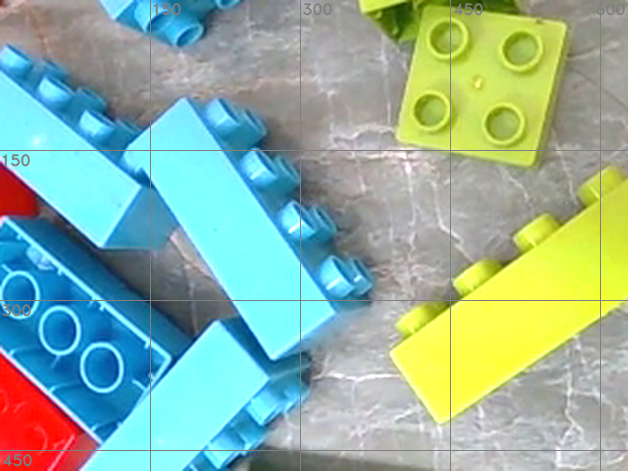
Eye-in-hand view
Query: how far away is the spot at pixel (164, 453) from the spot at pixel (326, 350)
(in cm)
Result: Roughly 4.9 centimeters
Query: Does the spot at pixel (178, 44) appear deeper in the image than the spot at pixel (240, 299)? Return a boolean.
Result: True
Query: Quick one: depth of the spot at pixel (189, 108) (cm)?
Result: Roughly 20.7 centimeters
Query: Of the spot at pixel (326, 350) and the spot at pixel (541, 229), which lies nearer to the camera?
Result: The spot at pixel (541, 229)
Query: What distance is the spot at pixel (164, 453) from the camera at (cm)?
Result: Roughly 20.7 centimeters
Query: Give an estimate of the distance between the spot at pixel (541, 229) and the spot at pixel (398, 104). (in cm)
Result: Roughly 5.6 centimeters
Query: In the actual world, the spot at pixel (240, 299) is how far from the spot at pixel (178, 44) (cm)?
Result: Roughly 7.7 centimeters
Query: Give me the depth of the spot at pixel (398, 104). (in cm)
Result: Roughly 22.4 centimeters
